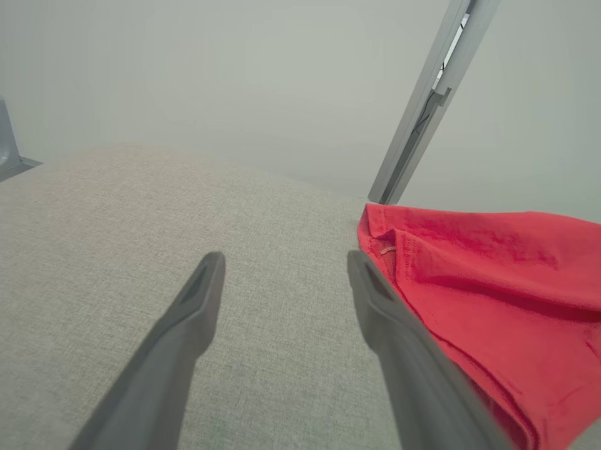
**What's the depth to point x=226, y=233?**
Approximately 0.279 meters.

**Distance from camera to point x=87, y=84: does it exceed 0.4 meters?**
Yes.

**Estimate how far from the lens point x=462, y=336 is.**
About 0.232 meters.

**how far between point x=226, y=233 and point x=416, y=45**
Roughly 0.504 meters.

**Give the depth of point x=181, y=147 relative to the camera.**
Roughly 0.731 meters from the viewpoint.

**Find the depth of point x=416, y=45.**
It's about 0.548 meters away.

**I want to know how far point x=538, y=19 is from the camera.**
About 0.505 meters.

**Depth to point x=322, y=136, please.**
That's 0.666 meters.

